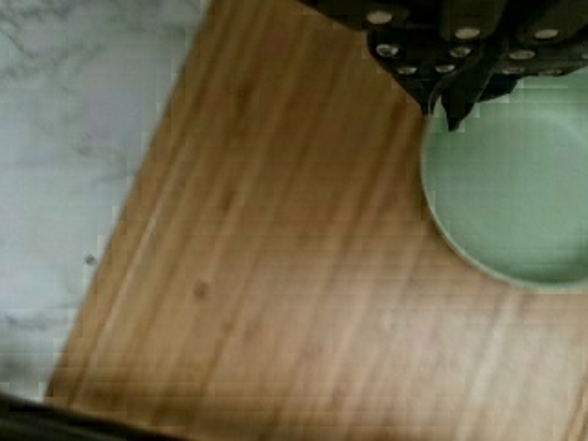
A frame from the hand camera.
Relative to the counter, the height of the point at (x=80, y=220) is 0 centimeters.
